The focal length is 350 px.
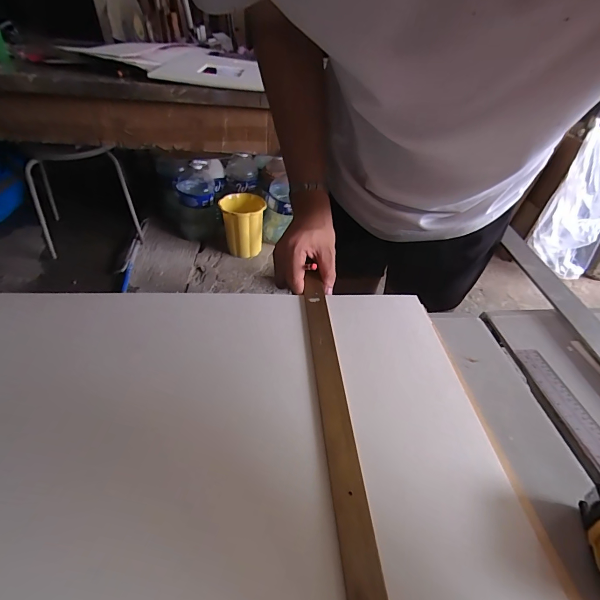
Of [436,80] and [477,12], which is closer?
[477,12]

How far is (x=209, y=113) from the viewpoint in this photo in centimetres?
113.8

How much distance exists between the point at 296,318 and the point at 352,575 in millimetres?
233

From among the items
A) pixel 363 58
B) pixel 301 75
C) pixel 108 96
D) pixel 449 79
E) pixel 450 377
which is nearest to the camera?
pixel 449 79

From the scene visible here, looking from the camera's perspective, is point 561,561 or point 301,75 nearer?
point 561,561

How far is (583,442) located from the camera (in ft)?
1.01

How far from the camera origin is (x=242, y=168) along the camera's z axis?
1819 mm

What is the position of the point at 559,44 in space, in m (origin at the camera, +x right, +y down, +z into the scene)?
(0.148, -0.146, 0.199)

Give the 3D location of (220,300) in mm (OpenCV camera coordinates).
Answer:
(-92, 0, 404)

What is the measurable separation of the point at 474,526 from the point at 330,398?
0.14 m

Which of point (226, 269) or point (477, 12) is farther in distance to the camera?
point (226, 269)

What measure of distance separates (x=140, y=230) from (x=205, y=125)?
2.540ft

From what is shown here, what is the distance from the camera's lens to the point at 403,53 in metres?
0.22

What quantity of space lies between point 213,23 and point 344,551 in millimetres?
2909

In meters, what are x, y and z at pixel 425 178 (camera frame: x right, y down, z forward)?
(0.138, -0.134, 0.383)

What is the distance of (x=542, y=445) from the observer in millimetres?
304

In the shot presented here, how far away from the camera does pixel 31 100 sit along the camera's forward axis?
105.7 cm

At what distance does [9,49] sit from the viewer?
4.190ft

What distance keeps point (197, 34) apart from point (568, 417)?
2.84 metres

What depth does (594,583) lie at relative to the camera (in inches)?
9.09

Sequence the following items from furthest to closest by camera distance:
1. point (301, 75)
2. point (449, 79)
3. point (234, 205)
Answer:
1. point (234, 205)
2. point (301, 75)
3. point (449, 79)

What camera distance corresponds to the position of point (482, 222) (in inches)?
18.84

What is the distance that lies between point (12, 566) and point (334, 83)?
0.64 meters
